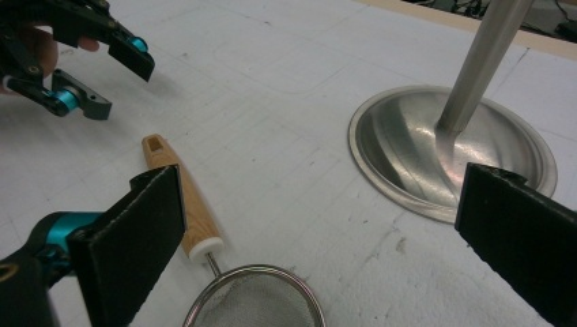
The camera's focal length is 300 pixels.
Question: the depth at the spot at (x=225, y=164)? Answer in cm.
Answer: About 22.8 centimeters from the camera.

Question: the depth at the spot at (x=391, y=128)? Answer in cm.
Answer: About 23.6 centimeters from the camera.

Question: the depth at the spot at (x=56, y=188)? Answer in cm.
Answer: About 22.1 centimeters from the camera.

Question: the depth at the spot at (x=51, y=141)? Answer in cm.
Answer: About 25.7 centimeters from the camera.

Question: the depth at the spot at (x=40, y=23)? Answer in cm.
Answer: About 22.8 centimeters from the camera.

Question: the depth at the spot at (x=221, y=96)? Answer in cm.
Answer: About 28.7 centimeters from the camera.

